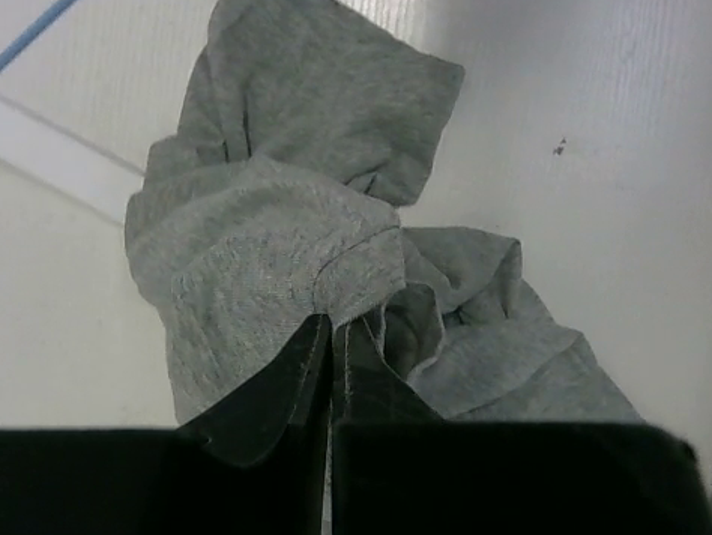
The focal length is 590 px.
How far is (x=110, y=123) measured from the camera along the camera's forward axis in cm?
33.2

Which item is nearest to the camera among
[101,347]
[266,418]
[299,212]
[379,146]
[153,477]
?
[153,477]

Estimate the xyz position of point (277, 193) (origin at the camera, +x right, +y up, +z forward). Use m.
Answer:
(-0.030, 0.028, 0.222)

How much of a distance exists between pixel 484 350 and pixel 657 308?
10.7cm

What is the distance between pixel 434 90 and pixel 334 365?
22.4 cm

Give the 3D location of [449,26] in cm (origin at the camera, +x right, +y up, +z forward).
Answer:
(5.1, 13.0, 31.4)

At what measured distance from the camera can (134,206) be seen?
0.944 ft

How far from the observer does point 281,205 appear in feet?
0.72

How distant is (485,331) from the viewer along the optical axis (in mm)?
298

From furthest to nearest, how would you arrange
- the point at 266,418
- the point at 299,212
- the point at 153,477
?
the point at 299,212 > the point at 266,418 > the point at 153,477

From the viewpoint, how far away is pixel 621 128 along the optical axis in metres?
0.31

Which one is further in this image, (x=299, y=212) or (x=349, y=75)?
(x=349, y=75)

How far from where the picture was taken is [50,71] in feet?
1.09

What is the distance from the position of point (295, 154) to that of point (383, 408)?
24.2cm

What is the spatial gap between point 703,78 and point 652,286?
0.11 metres

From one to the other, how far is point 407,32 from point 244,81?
0.09 m

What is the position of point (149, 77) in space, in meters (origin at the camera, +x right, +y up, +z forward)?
(-0.116, 0.107, 0.329)

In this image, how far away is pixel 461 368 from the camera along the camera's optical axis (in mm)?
290

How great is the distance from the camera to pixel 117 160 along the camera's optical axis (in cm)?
32.7

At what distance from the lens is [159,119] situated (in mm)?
330

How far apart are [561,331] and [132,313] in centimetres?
24.0
